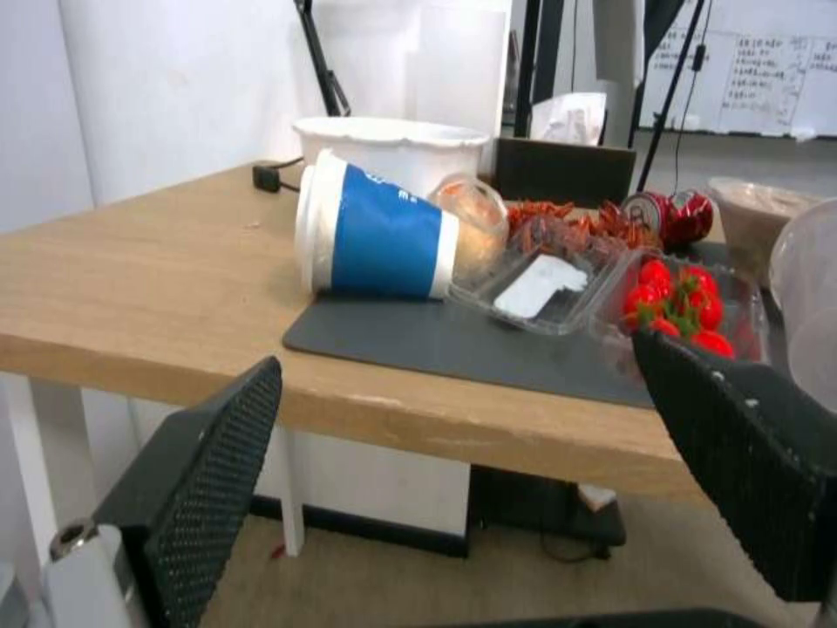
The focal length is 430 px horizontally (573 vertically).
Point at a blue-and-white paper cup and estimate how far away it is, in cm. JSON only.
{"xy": [367, 238], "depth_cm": 30.8}
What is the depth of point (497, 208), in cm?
38.3
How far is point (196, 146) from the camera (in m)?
0.872
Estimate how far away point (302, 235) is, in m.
0.303
